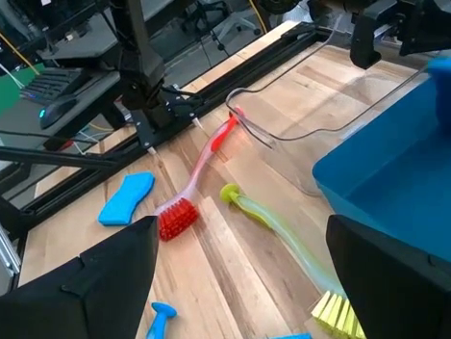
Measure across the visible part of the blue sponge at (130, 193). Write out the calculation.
Actual span ≈ 11.6 cm
Edge pixels: (109, 226), (145, 171)
Span in the image = √((145 − 109)² + (226 − 171)²) = 66 px
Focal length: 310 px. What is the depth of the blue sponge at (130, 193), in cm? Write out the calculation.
Depth = focal length × actual span ÷ span in the image = 310 × 11.6 ÷ 66 = 54.5 cm
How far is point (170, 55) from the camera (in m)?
3.541
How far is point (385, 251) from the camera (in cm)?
7.6
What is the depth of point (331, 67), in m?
0.565
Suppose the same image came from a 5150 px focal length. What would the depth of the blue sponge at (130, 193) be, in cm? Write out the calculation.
Depth = focal length × actual span ÷ span in the image = 5150 × 11.6 ÷ 66 = 905.2 cm
